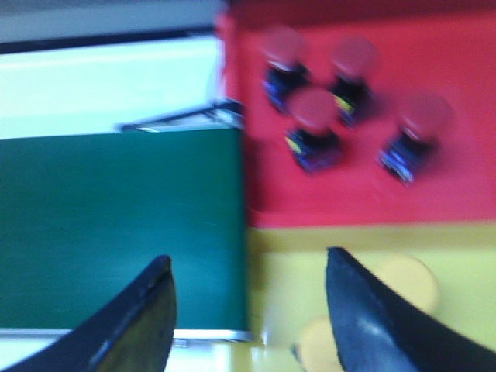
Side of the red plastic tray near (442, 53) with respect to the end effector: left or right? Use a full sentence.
The side of the gripper that the red plastic tray near (442, 53) is on is the right.
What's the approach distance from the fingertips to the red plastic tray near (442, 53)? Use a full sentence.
Projected onto the approach axis, the distance from the fingertips to the red plastic tray near (442, 53) comes to 330 millimeters.
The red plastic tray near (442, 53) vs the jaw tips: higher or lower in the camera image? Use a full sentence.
The red plastic tray near (442, 53) is higher in the camera image.
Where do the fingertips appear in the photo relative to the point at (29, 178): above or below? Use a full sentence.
In the photo, the fingertips are below the point at (29, 178).
